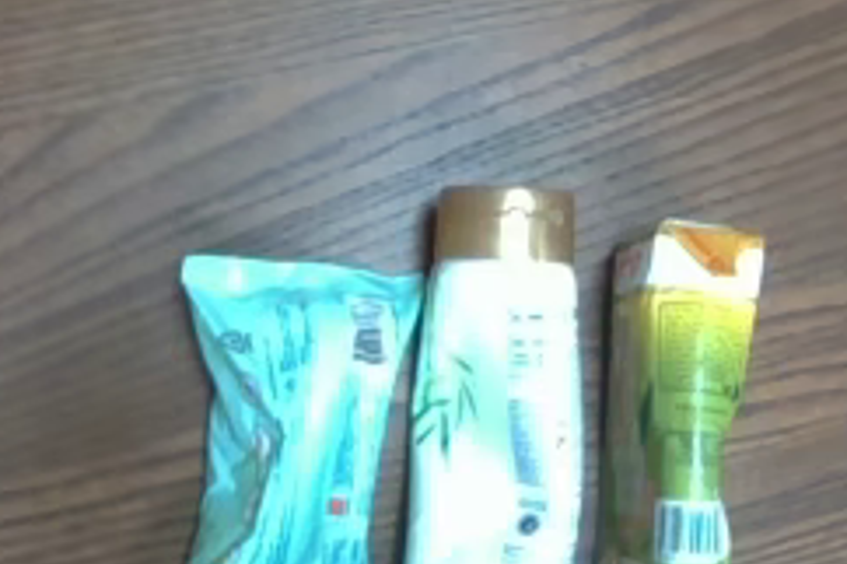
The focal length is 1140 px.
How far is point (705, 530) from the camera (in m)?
0.36
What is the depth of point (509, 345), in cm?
37.4
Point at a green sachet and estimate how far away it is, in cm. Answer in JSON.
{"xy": [680, 436], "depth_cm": 36.4}
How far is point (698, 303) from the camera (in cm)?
37.3
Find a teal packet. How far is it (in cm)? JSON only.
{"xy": [278, 450], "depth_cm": 37.4}
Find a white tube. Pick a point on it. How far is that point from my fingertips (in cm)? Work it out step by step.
Where the fingertips would meet: pixel (446, 557), depth ≈ 9.5 cm
White tube: pixel (495, 485), depth ≈ 36.8 cm
Forward = object depth - fingertip depth = 36.8 - 9.5 = 27.3 cm
Right of the fingertips ≈ 1.3 cm
Down from the fingertips ≈ 7.3 cm
Total distance = √(forward² + right² + down²) = √(27.3² + 1.3² + 7.3²) = 28.3 cm
